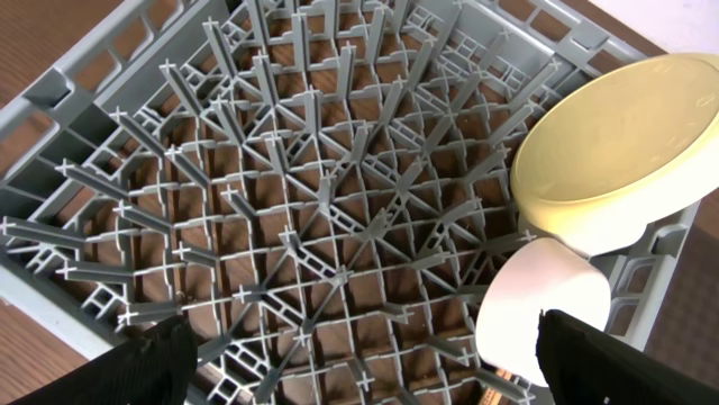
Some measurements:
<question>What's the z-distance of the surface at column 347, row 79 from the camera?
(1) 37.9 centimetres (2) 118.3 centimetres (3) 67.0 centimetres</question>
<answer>(1)</answer>
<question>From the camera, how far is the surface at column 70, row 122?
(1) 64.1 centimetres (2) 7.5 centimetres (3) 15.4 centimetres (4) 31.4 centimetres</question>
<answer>(4)</answer>
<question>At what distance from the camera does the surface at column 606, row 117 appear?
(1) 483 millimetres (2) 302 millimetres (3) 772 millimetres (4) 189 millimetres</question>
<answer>(2)</answer>
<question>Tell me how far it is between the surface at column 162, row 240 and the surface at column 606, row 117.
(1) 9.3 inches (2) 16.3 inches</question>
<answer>(2)</answer>
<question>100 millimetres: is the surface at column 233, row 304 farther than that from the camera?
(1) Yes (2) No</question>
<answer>(1)</answer>
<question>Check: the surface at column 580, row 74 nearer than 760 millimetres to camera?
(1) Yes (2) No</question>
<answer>(1)</answer>
